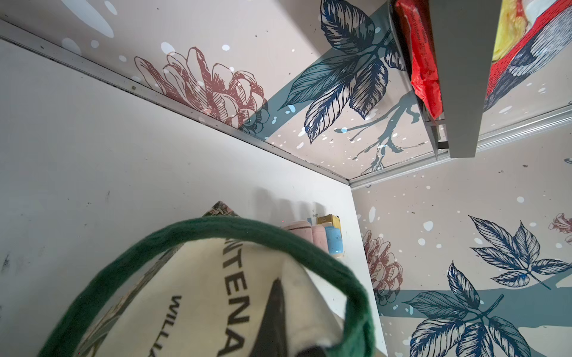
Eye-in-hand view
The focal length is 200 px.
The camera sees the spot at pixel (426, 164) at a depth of 0.779 m.
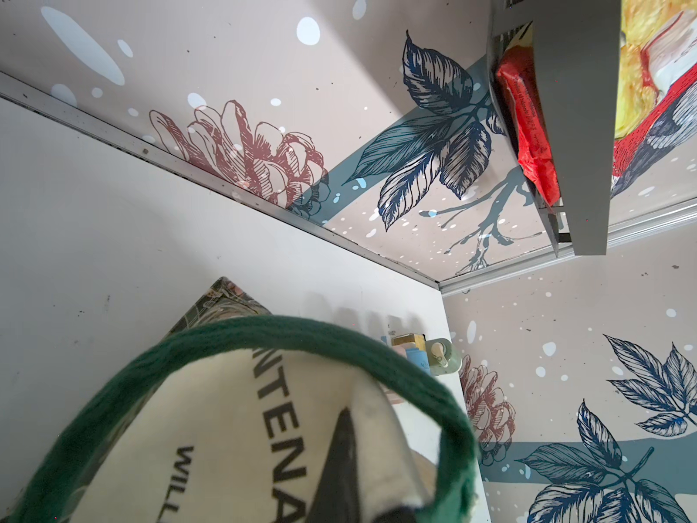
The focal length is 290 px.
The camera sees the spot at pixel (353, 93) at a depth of 0.341 m.
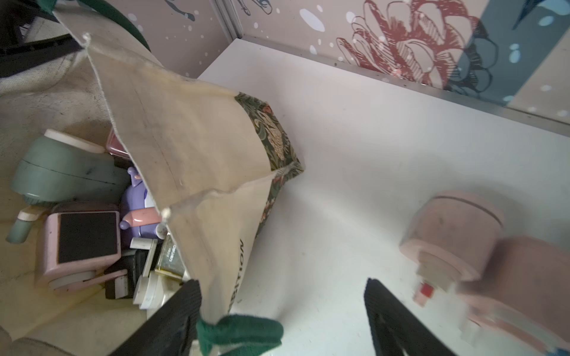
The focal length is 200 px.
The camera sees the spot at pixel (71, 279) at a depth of 0.206 m.
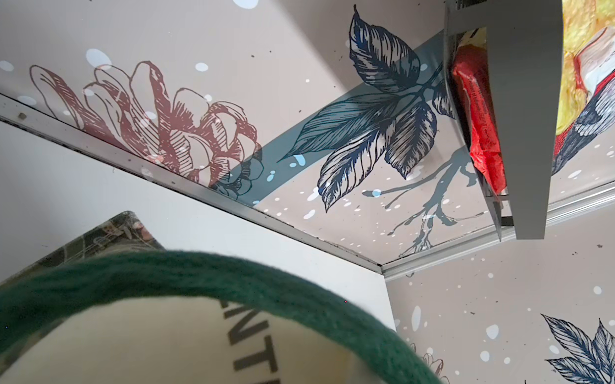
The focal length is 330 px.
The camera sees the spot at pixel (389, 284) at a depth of 0.984 m.
